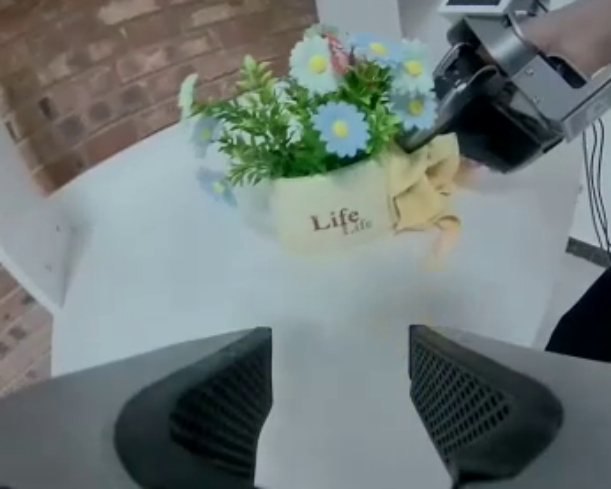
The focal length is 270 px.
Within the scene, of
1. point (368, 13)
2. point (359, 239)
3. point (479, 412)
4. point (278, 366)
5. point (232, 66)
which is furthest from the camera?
point (232, 66)

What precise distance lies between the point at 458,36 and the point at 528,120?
0.089m

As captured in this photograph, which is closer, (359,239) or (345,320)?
(345,320)

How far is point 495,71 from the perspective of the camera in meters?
0.142

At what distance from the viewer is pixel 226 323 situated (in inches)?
8.61

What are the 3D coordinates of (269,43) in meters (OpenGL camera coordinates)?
(-0.106, 0.500, -0.556)

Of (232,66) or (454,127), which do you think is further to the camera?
(232,66)

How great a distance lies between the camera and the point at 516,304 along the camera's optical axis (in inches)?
6.25

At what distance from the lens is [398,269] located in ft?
0.699

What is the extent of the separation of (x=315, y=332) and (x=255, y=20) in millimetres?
689

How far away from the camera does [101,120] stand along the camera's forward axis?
43.9 centimetres

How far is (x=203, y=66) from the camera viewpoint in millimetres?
502

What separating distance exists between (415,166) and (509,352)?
0.174 metres

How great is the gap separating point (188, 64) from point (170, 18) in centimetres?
10.6

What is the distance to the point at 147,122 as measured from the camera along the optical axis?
0.495 metres

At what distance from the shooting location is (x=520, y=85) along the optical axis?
12.6cm

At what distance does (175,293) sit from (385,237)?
212 mm

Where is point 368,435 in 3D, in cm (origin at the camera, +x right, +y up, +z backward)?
(3.2, -11.0, -13.7)

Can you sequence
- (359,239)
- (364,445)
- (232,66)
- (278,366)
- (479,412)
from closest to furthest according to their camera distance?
(479,412), (364,445), (278,366), (359,239), (232,66)

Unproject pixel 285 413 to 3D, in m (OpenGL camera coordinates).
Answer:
(-0.014, -0.106, -0.158)

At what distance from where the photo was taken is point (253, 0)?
0.476 m

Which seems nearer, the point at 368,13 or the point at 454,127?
the point at 454,127

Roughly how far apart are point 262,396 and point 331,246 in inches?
5.58
